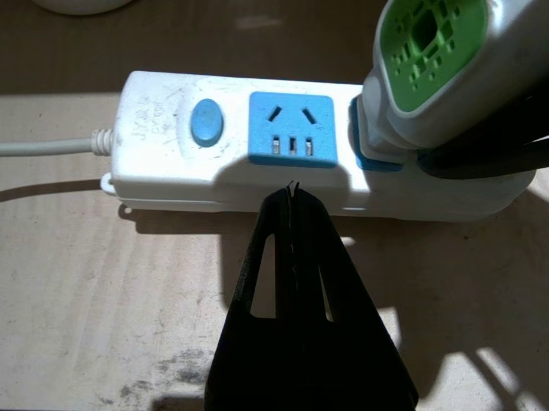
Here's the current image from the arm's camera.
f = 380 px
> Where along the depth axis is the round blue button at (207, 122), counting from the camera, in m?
~0.134 m
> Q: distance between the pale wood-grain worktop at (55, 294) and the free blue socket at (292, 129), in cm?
~12.4 cm
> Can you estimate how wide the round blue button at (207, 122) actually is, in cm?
~1.1 cm
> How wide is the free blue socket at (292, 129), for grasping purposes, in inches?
~1.2 in
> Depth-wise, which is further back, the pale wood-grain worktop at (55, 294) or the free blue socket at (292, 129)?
the pale wood-grain worktop
